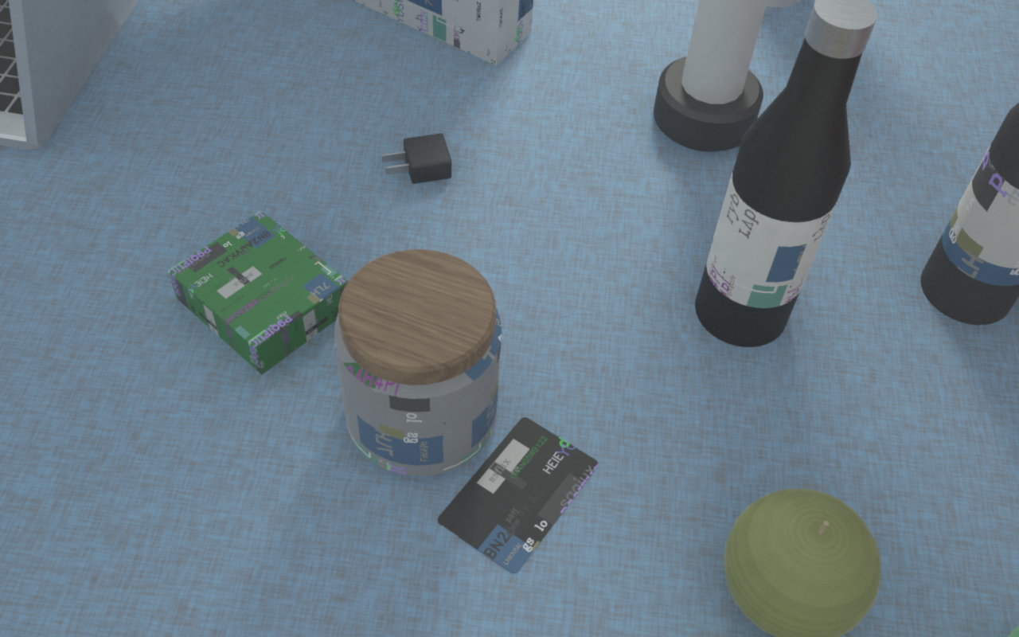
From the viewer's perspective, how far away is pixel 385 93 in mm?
803

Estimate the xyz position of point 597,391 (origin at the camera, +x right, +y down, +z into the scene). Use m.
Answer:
(0.053, 0.044, 0.644)

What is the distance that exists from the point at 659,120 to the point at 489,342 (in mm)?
311

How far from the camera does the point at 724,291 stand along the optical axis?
0.641 m

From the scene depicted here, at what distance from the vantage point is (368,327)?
536mm

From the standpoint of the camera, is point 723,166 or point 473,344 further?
point 723,166

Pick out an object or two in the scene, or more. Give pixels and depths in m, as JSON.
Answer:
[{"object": "jar", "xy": [419, 361], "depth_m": 0.524}, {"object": "bottle", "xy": [785, 184], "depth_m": 0.561}]

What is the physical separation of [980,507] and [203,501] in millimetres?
439

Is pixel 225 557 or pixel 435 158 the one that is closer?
pixel 225 557

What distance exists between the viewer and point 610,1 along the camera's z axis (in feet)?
2.911

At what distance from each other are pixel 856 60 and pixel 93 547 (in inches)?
18.37

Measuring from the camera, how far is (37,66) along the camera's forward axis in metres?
0.697

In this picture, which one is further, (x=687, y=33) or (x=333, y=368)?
(x=687, y=33)

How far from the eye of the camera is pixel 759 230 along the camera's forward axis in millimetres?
591

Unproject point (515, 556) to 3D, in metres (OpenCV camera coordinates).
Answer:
(0.003, 0.129, 0.574)

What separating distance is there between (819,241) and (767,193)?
6.1 cm

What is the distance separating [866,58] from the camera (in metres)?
0.855

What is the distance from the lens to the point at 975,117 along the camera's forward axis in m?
0.817
